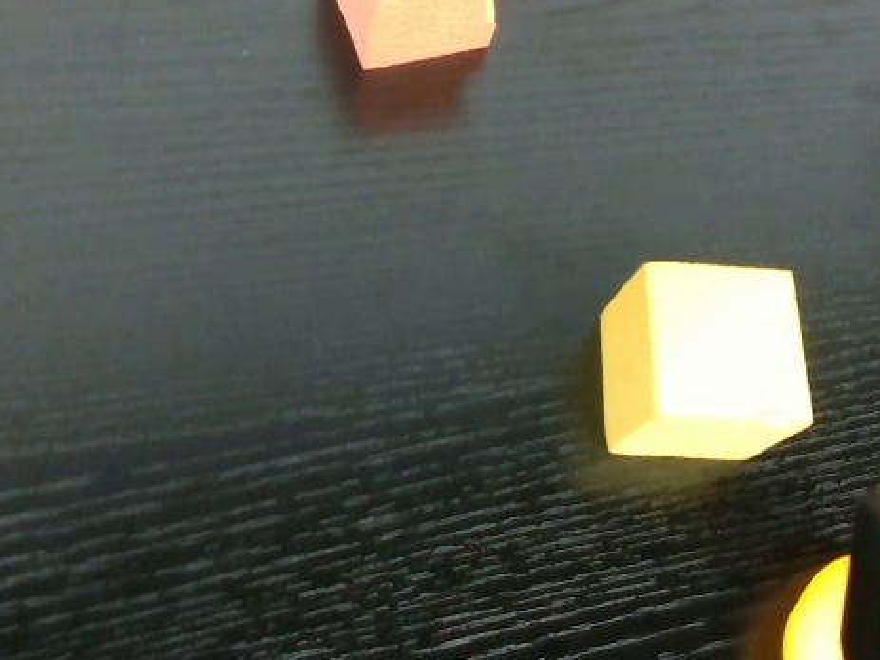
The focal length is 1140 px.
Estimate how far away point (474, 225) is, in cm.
29.9
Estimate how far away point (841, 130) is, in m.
0.34
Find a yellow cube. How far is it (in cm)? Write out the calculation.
Position in the image: (706, 381)
Endpoints: (603, 361), (804, 361)
Apparent span = 804 - 603 = 201 px
Real span ≈ 4.9 cm
Distance = focal length * real span / apparent span = 1140 * 4.9 / 201 = 27.8 cm
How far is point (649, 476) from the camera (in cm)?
28.1
